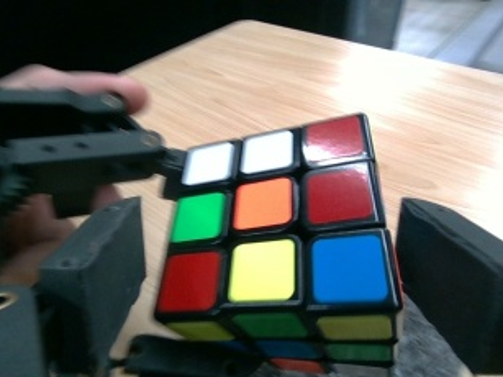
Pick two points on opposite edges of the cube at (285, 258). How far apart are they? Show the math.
True size ≈ 5.7 cm
Endpoints: (161, 283), (391, 237)
Size in pixels = √((391 - 161)² + (283 - 237)²) = 235 px
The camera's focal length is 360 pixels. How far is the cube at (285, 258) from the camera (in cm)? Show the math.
Distance from the camera = focal length × true size / size in pixels = 360 × 5.7 / 235 = 8.7 cm
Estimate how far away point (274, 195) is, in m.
0.114
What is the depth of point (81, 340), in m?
0.063
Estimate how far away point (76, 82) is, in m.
0.137
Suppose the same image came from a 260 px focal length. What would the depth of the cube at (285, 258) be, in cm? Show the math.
Distance from the camera = focal length × true size / size in pixels = 260 × 5.7 / 235 = 6.3 cm
